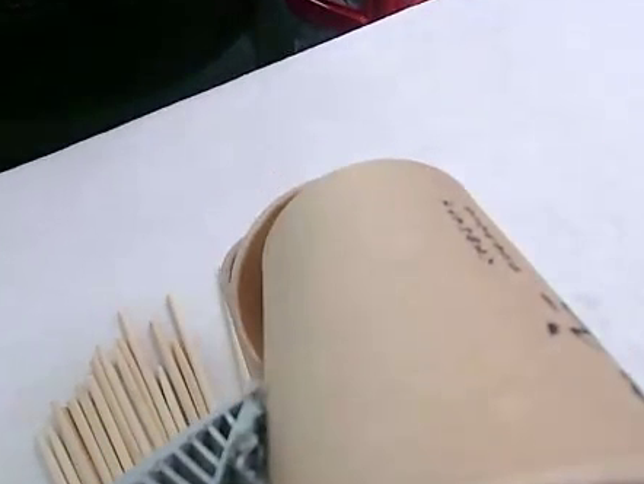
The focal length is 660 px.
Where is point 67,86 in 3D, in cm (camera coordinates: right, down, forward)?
(-27.7, -16.9, 72.4)

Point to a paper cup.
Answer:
(448,400)

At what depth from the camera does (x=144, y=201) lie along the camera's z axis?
0.42 meters

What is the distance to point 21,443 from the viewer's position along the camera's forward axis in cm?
34.4

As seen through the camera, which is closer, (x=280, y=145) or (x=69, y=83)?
(x=280, y=145)

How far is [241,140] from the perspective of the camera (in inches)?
17.16

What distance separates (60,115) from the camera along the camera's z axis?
733 millimetres

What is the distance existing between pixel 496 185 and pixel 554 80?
0.09 metres

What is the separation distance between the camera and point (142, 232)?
15.97 inches

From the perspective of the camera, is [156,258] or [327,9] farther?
[327,9]

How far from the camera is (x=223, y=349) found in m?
0.36

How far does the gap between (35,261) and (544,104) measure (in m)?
0.34

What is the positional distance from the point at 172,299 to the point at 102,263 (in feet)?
0.17

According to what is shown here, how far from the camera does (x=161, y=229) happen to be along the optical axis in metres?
0.41

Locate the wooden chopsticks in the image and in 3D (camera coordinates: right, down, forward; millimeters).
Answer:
(120, 406), at (-108, 88, 346)

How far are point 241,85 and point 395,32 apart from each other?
11.6 cm

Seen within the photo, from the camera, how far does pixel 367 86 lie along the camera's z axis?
45.3 cm

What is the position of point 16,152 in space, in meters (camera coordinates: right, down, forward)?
(-0.339, -0.099, 0.732)
